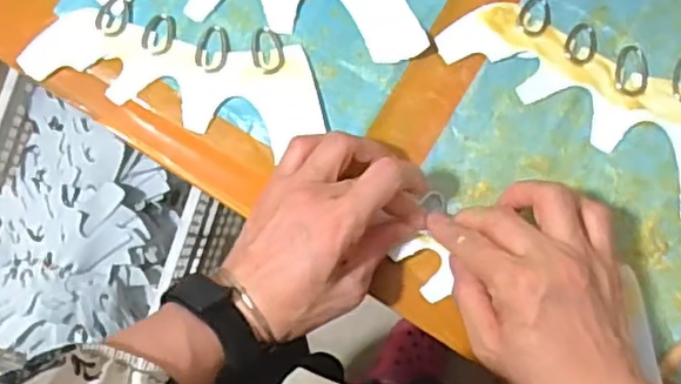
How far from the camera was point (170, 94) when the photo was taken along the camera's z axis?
456mm

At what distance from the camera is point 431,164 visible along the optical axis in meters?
0.460

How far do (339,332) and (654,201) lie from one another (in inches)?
29.46

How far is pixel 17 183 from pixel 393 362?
615mm

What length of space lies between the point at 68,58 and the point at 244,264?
0.193 metres

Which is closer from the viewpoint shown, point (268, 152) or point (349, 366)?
point (268, 152)

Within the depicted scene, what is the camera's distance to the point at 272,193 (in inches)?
16.22

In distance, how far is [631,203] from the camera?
462 millimetres

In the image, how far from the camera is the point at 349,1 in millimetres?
465

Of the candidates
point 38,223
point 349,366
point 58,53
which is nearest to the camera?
point 58,53

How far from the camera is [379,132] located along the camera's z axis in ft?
1.514

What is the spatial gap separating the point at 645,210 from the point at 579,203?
0.083m

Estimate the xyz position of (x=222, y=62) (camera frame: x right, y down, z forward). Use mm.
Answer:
(-78, -85, 458)

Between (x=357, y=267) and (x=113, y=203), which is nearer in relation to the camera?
(x=357, y=267)

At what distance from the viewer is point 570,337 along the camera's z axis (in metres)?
0.366

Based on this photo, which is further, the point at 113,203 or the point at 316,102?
the point at 113,203

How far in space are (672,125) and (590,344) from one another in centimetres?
17.3

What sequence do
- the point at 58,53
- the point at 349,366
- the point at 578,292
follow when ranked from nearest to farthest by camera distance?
the point at 578,292, the point at 58,53, the point at 349,366

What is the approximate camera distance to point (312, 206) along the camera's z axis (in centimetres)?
38.7

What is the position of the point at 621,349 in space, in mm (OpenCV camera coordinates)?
(144, 81, 376)

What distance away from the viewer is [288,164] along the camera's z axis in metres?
0.420

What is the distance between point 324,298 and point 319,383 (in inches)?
4.32

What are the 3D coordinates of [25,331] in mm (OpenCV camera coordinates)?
(-432, 192, 943)
